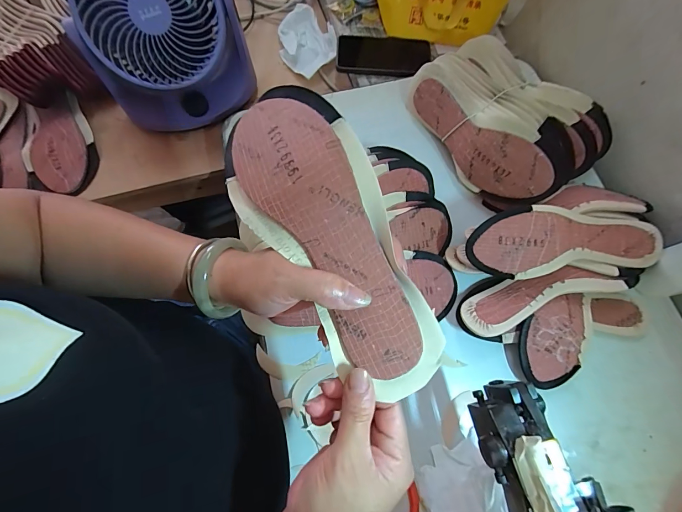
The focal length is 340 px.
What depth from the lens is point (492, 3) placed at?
56.0 centimetres

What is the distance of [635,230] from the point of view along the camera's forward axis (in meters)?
0.402

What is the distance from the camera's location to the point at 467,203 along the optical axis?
48.3 cm

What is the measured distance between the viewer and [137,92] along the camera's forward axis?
0.520 meters

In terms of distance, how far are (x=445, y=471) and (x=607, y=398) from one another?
211 millimetres

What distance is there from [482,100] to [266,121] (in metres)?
0.330

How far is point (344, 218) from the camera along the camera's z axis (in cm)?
23.4

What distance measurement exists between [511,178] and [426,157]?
0.119 m

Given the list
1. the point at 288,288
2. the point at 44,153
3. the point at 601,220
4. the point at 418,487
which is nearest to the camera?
the point at 288,288

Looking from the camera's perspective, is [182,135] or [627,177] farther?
[182,135]

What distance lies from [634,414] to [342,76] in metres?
0.651

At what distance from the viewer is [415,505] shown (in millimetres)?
354

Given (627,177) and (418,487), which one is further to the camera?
(627,177)

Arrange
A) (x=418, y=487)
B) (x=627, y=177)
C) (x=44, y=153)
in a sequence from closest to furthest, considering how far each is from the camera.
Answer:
(x=418, y=487)
(x=627, y=177)
(x=44, y=153)

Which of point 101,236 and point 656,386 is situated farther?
point 656,386

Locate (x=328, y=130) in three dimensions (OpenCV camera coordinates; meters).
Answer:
(-0.009, -0.088, 0.240)

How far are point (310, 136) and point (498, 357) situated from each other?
33.8 cm

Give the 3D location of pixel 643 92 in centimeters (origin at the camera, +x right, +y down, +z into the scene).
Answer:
(38.2, -20.7, 43.3)

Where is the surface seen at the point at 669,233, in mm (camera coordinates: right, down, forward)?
(418, -29, 436)

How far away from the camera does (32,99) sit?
1.674ft

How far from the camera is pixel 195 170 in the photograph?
0.552 meters

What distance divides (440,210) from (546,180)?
12.7 centimetres

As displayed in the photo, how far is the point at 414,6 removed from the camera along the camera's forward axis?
0.587 metres
